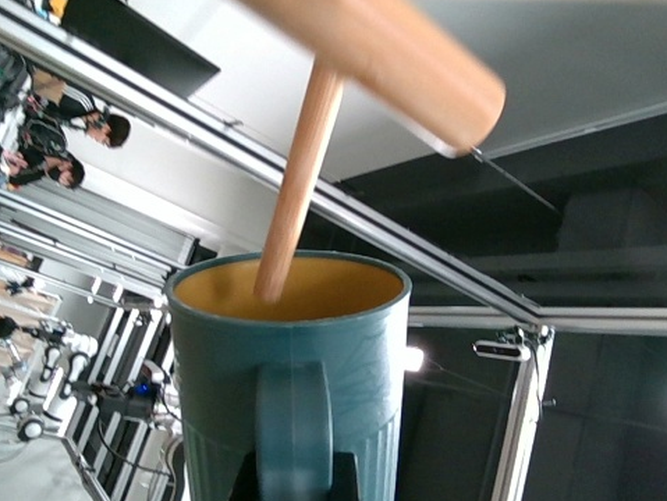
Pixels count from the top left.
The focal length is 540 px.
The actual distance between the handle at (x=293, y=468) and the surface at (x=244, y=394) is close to 2.7 centimeters.
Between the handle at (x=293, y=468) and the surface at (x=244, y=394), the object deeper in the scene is the surface at (x=244, y=394).
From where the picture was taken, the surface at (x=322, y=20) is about 12.7 centimeters away.
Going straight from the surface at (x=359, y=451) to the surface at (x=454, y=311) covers 120.3 centimeters.
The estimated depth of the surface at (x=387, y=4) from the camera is 13.0 centimeters.
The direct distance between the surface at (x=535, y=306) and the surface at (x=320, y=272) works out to 99.6 centimeters.
